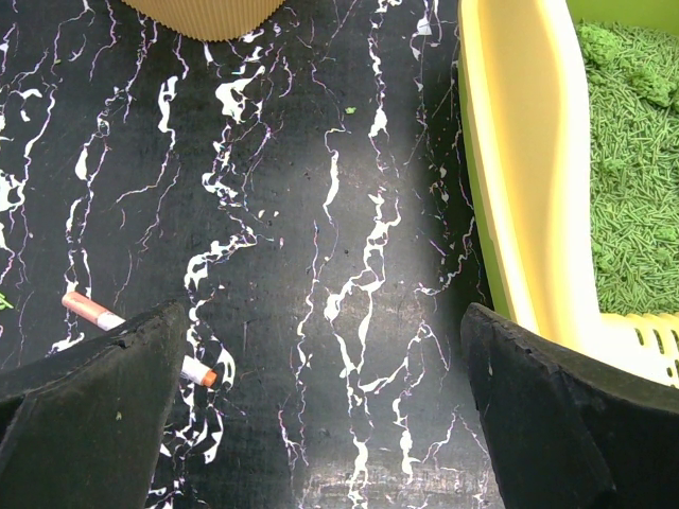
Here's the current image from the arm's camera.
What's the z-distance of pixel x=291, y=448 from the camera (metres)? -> 0.321
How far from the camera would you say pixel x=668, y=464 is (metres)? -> 0.061
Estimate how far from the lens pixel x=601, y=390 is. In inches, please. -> 3.2
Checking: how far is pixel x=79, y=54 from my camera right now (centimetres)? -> 37.8
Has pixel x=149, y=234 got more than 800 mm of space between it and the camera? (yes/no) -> no
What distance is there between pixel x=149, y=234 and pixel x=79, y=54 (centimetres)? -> 17.2
